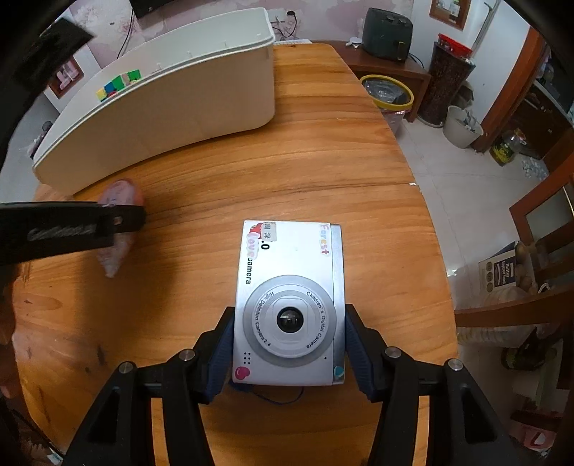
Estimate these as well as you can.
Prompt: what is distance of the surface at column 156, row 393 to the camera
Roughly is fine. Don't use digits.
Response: Two inches.

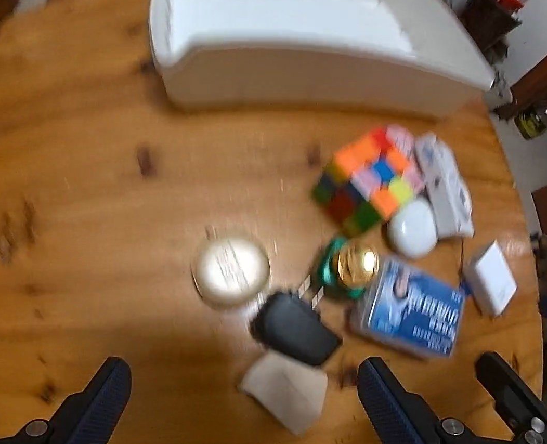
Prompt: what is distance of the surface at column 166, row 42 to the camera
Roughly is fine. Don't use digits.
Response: Seven inches.

